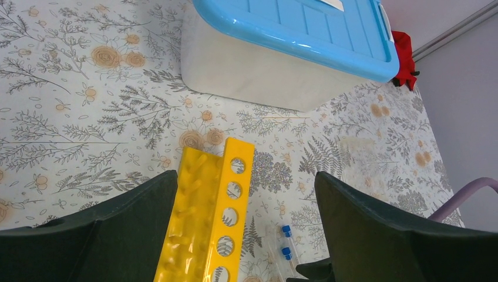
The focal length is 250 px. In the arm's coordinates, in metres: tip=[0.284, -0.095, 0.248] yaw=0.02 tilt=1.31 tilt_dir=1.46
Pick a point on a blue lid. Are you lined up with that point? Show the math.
Blue lid: at (337, 38)
Going straight down, the gripper lands at: (172, 219)
Gap right in the image ≈ 0.163 m
Gap up in the image ≈ 0.231 m
Image right, in the arm's axes = (cos(yaw), sin(yaw)) = (cos(0.02), sin(0.02)) = (1.000, 0.020)
Image up, in the arm's axes = (-sin(yaw), cos(yaw)) = (-0.020, 1.000)
Move = gap right × image right + gap up × image up = 0.163 × (1.000, 0.020) + 0.231 × (-0.020, 1.000) = (0.158, 0.234) m
Goal = tip + move = (0.284, -0.095) + (0.158, 0.234) = (0.442, 0.139) m
Distance to move = √(0.158² + 0.234²) = 0.282 m
Lined up (within 0.02 m)? 0.282 ≥ 0.02, so no
